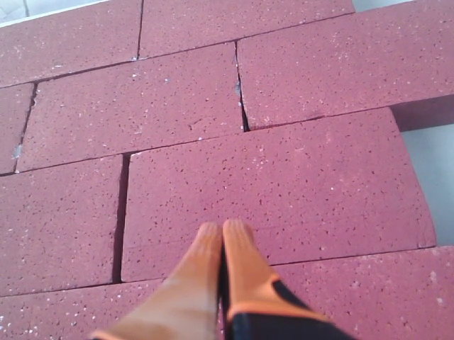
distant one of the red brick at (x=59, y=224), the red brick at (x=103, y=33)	The red brick at (x=103, y=33)
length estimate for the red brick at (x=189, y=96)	9 inches
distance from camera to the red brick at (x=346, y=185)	11 inches
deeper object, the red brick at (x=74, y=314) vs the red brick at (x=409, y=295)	The red brick at (x=74, y=314)
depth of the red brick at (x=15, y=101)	17 inches
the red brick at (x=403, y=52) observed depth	13 inches
